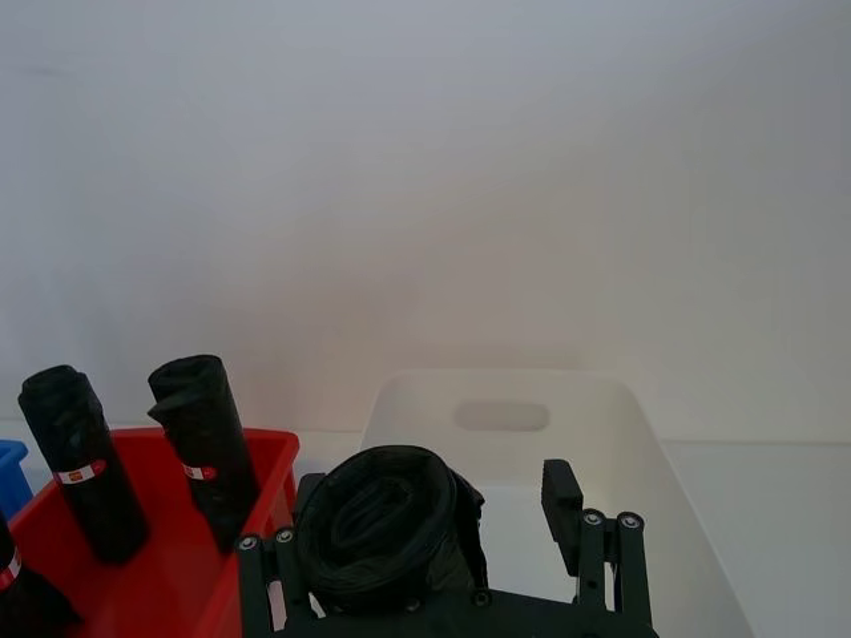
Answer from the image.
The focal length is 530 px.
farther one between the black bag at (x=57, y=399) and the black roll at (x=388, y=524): The black bag.
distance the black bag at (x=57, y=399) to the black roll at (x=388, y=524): 31.4 centimeters.
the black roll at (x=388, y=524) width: 4.7 centimeters.
